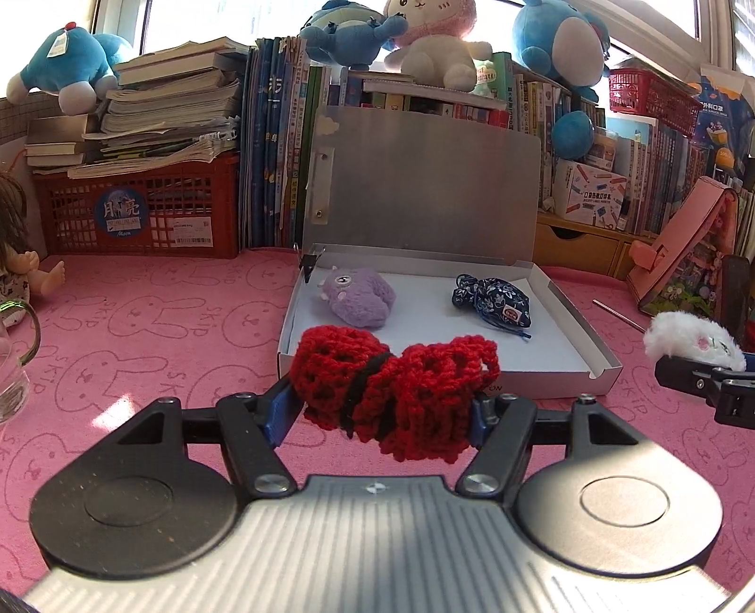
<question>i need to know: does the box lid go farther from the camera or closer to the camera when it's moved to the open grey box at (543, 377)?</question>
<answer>Closer.</answer>
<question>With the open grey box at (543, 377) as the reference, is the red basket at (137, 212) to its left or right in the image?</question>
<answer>Left.</answer>
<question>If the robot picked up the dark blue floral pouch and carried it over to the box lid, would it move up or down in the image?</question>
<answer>Up.</answer>
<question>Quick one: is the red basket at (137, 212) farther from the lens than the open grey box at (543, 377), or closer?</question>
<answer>Farther.</answer>
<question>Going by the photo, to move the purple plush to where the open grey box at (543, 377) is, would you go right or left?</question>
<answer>Right.</answer>
